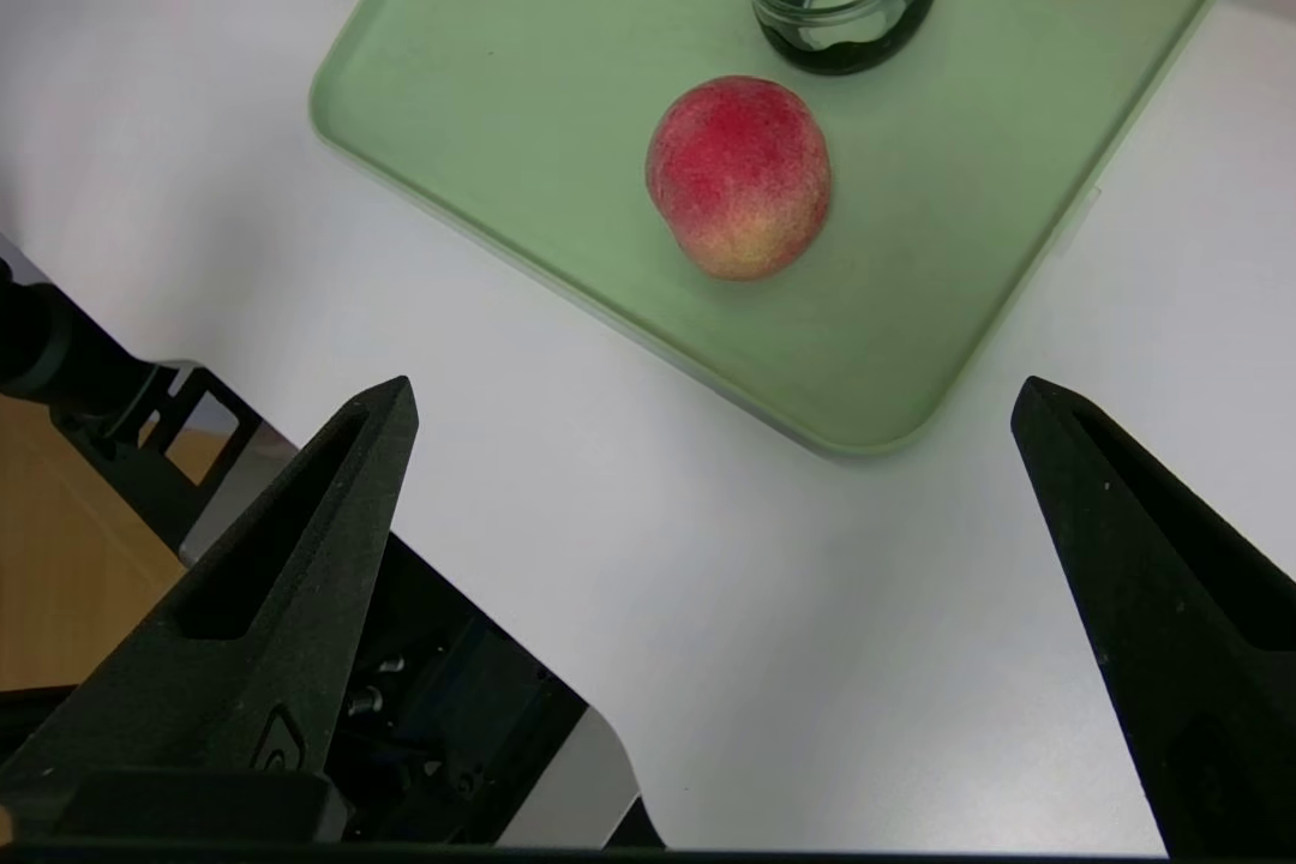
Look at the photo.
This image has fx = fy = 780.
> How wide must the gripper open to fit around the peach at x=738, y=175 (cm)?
7 cm.
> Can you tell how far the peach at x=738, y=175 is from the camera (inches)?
11 in.
